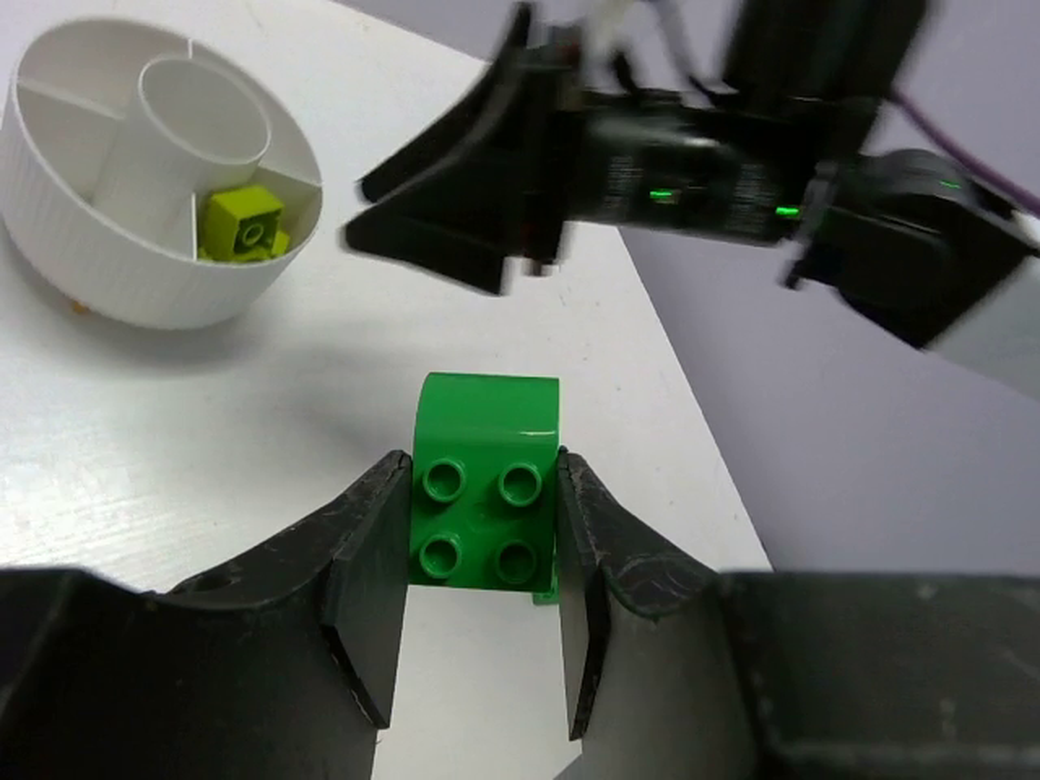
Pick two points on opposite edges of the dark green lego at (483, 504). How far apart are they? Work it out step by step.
Physical size ≈ 4.8 cm
Opposite edges: (483, 588), (485, 373)
Apparent size = √((485 − 483)² + (588 − 373)²) = 215 px
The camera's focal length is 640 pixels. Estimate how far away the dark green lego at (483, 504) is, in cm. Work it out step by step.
Distance from the camera = focal length × physical size / apparent size = 640 × 4.8 / 215 = 14.3 cm
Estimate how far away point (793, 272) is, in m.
0.273
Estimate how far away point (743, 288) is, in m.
0.792
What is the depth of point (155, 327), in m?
0.349
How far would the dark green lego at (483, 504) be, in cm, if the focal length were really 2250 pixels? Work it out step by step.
Distance from the camera = focal length × physical size / apparent size = 2250 × 4.8 / 215 = 50.2 cm
